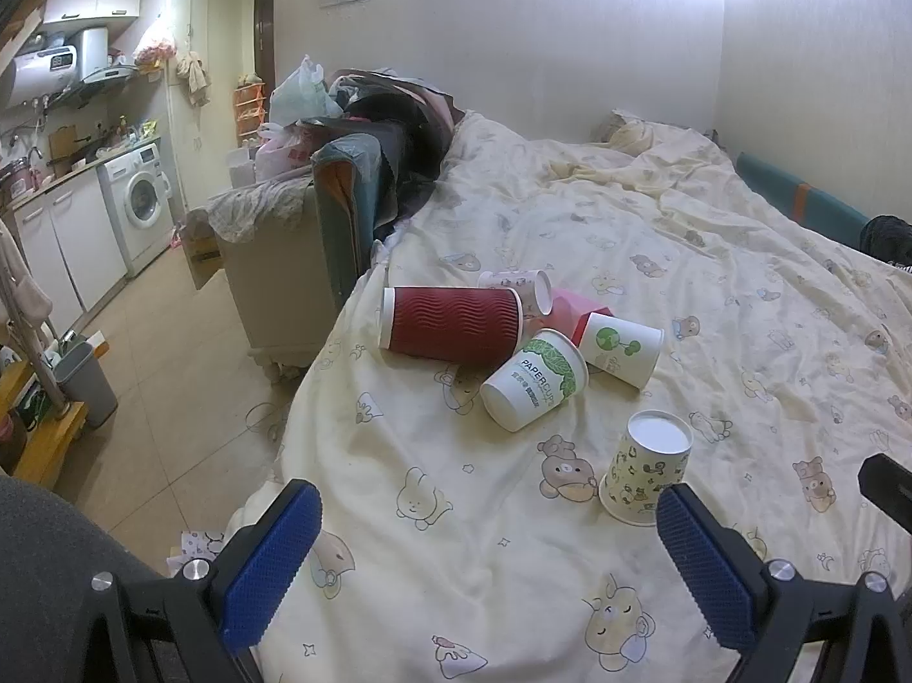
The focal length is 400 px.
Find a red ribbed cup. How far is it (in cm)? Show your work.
Location: (465, 326)
Endpoints: (381, 323), (520, 328)
Apparent span = sqrt((520 - 381)**2 + (328 - 323)**2) = 139 px
Physical span ~ 13.0 cm
Depth = focal length * physical span / apparent span = 400 * 13.0 / 139 = 37.4 cm
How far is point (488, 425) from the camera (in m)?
0.363
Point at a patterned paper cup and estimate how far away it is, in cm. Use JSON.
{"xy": [654, 447], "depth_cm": 26.0}
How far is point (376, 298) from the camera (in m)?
0.437
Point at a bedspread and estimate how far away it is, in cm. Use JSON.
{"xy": [440, 624], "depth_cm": 19.0}
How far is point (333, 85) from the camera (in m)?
1.055
